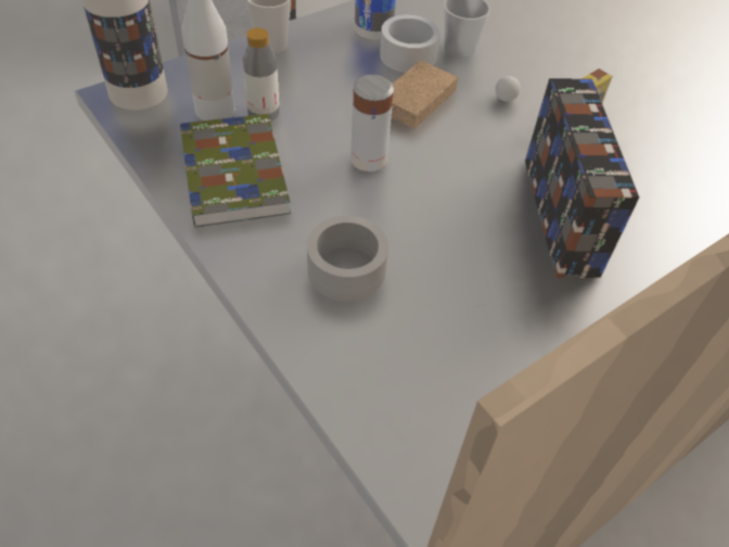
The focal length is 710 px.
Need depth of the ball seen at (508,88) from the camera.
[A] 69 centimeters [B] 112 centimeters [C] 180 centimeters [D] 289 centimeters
[B] 112 centimeters

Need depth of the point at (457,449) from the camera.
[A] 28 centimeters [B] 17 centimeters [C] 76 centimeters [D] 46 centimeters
[C] 76 centimeters

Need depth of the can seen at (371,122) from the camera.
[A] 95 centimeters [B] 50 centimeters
[A] 95 centimeters

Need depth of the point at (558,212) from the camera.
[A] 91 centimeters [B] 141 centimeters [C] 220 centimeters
[A] 91 centimeters

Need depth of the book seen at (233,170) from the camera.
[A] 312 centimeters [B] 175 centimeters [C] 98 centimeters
[C] 98 centimeters

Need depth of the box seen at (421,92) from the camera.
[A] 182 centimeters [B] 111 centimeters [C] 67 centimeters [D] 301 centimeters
[B] 111 centimeters

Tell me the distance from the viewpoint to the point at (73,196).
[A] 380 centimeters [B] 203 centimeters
[B] 203 centimeters

